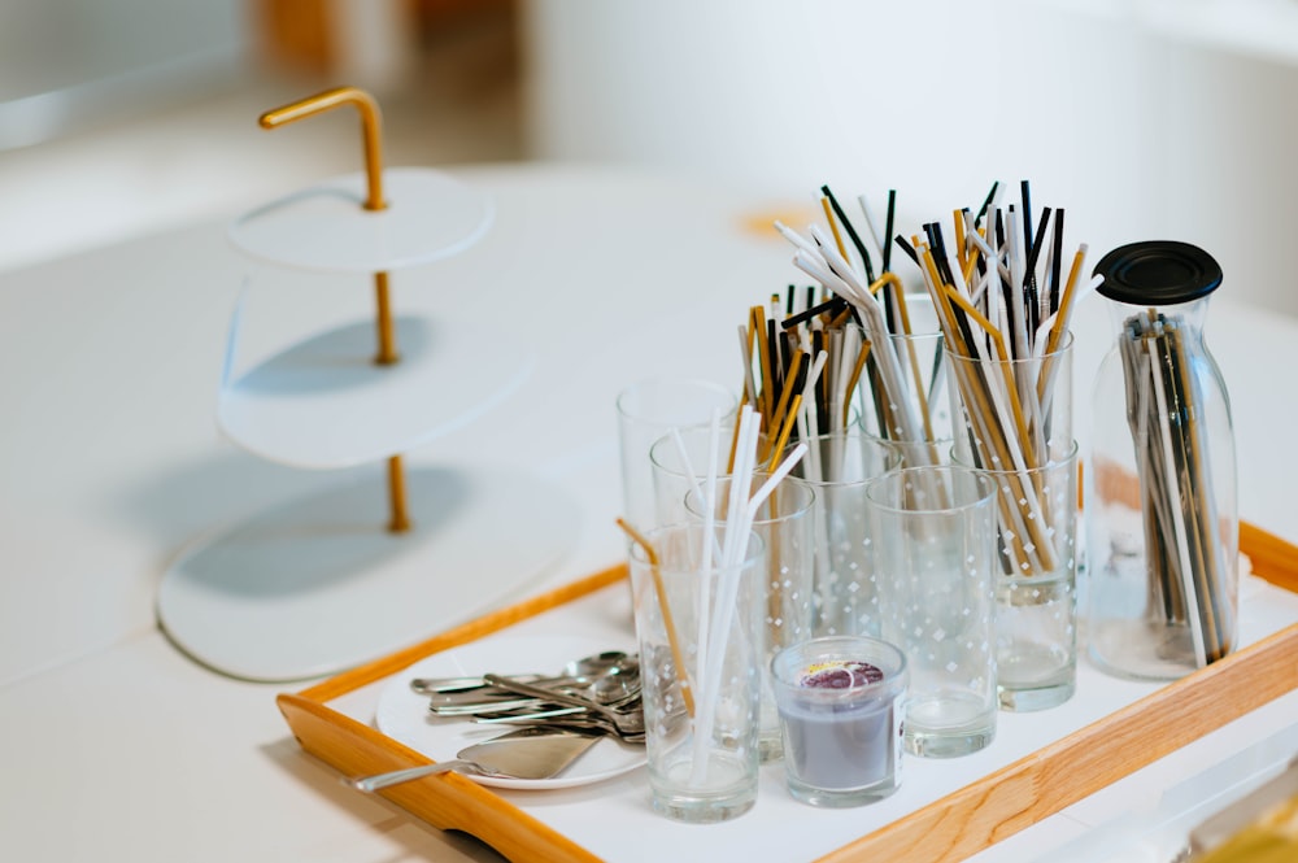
Q: How far does the small glass cup at pixel (698, 670) lie from the point of view of this shot?
[1] 0.6 m [2] 1.2 m
A: [2] 1.2 m
Q: How far off is the brass stand rod at pixel (370, 204) from the glass bottle at pixel (1162, 475)?
[1] 1.0 m [2] 0.3 m [3] 0.5 m
A: [3] 0.5 m
Q: Depth to the white tiered cake stand, please.
[1] 0.9 m [2] 2.6 m [3] 1.5 m [4] 0.5 m
A: [3] 1.5 m
Q: What's the depth to the brass stand rod at pixel (370, 204)?
[1] 4.2 m [2] 1.5 m [3] 2.6 m [4] 0.9 m
A: [2] 1.5 m
